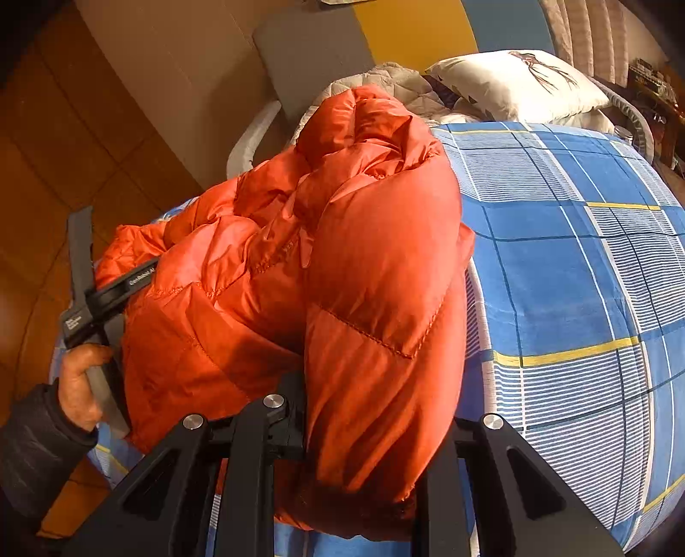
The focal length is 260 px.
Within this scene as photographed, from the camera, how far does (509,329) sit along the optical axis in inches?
6.21

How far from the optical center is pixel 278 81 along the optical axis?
720 millimetres

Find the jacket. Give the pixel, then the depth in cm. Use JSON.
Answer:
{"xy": [343, 257], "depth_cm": 8.5}

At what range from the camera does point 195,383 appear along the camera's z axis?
0.437ft

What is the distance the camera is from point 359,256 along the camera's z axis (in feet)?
0.270

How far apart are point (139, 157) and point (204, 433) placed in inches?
66.30

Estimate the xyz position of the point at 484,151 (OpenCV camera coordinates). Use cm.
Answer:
(17.9, -17.0, 26.6)

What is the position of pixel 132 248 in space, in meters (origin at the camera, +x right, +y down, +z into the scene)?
(-0.297, -0.054, 0.286)

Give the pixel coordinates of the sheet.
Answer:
[578, 279]

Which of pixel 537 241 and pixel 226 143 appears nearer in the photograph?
pixel 537 241

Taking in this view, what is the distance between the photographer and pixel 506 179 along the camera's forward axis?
234 mm

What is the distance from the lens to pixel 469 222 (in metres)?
0.212

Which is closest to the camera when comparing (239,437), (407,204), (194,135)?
(239,437)

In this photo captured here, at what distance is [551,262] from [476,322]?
0.329ft

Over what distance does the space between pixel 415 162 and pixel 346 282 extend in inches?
2.43

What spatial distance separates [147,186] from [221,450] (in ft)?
5.370

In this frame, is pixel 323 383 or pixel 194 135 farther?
pixel 194 135

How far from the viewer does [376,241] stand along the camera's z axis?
0.082 meters

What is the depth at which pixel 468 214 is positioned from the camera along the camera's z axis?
217 millimetres
